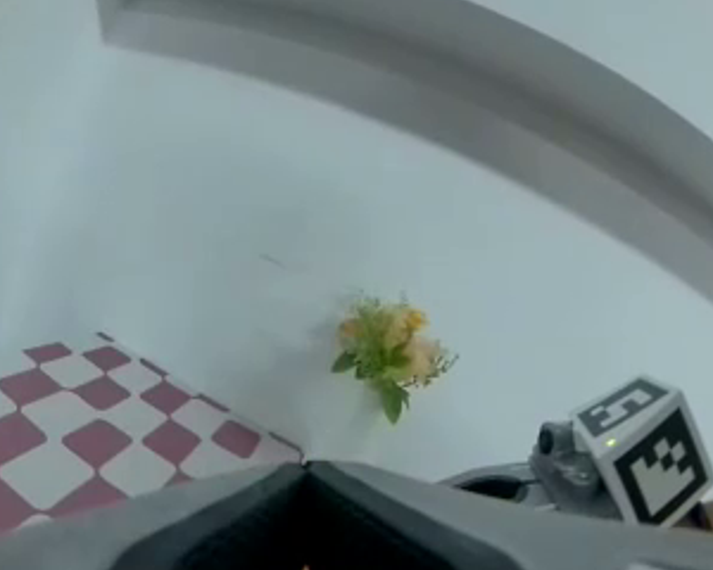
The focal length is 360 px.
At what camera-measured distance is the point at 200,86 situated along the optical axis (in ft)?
1.960

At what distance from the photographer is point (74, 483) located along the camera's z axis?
29.0 cm

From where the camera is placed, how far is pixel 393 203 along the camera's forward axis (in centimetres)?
58.8

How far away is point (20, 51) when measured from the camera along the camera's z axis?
431 millimetres

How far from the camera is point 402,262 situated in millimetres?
590

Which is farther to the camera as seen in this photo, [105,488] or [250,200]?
[250,200]

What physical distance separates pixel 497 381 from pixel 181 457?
51.3 centimetres

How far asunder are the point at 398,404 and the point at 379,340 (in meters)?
0.084

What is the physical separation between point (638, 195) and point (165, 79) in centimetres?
92.0

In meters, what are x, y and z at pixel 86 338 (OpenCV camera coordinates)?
(-0.517, 0.103, 0.572)

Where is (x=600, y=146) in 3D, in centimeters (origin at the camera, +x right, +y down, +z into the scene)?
(43.6, -24.5, 56.7)

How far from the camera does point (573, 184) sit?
57.2 cm

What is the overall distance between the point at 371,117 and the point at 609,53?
1.230 ft

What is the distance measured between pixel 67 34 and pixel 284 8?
0.453 meters

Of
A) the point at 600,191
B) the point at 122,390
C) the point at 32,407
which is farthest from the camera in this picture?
the point at 600,191

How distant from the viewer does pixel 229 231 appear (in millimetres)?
602

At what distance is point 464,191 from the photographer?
1.909 ft

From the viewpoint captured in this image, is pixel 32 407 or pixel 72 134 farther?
pixel 72 134

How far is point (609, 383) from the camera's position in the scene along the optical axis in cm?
57.8

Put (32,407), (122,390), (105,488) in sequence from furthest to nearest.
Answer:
(122,390) > (32,407) > (105,488)

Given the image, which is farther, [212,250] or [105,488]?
[212,250]

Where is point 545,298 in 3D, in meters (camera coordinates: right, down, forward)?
(0.319, 0.021, 0.580)

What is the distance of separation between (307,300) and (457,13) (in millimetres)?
501
